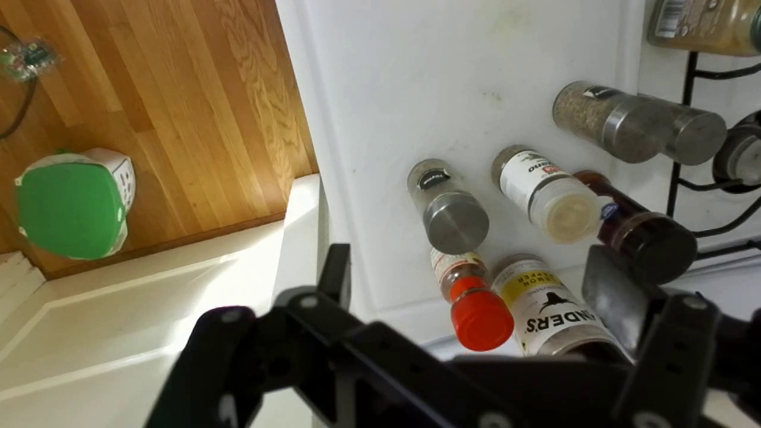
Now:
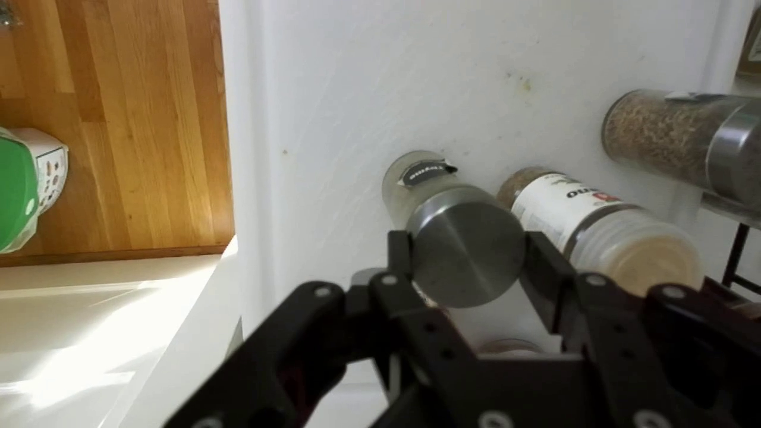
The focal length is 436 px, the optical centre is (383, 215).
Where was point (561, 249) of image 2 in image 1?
[525, 206]
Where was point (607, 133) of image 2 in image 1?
[556, 115]
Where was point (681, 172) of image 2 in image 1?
[595, 143]
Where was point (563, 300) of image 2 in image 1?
on the gripper
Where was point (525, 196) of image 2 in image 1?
[507, 170]
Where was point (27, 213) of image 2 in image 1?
[119, 220]
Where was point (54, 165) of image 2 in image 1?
[125, 175]
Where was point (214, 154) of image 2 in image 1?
[252, 137]
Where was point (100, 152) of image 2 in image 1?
[157, 155]
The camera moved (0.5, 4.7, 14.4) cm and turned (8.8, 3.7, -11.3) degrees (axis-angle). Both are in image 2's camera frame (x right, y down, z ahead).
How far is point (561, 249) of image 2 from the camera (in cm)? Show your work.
Match in image 1: (525, 206)
Lens distortion: small
Corrected for the turn = (525, 206) rotated by (-8.8, -3.7, 11.3) degrees = (489, 298)
Disparity in x = 489 - 561 = -72 px
Pixels from centre = 489 - 383 = 106 px
Depth = (focal length × move right - pixels from centre × move ahead) / disparity = (436 × 0.5 - 106 × 14.4) / (-72) = (218 - 1526.4) / (-72) = -1308.4 / (-72) = 18.2 cm
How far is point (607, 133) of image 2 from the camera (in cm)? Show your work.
Match in image 1: (556, 115)
Lens distortion: small
Corrected for the turn = (556, 115) rotated by (-8.8, -3.7, 11.3) degrees = (531, 216)
Disparity in y = 216 - 133 = 83 px
Pixels from centre = 216 - 215 = 1 px
Depth = (focal length × move down - pixels from centre × move ahead) / disparity = (436 × 4.7 - 1 × 14.4) / 83 = (2049.2 - 14.4) / 83 = 2034.8 / 83 = 24.5 cm
